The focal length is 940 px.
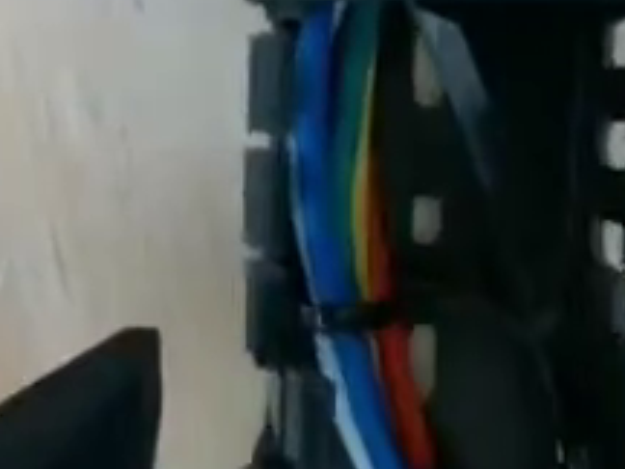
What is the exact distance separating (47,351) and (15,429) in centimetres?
9.0

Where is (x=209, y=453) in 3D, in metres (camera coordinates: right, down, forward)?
(-0.018, 0.038, 0.164)

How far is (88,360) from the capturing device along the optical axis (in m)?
0.092

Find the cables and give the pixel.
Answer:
(342, 290)

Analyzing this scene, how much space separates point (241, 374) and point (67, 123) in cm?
5.3

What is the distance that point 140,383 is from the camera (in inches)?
3.60

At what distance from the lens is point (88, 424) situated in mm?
78

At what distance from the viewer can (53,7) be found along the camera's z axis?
0.157 meters

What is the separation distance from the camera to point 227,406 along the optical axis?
0.536 feet

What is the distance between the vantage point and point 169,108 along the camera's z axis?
158 mm

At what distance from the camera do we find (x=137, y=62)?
0.517 ft

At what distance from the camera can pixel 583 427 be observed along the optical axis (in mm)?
105

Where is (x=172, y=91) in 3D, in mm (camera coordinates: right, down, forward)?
(-24, -24, 158)
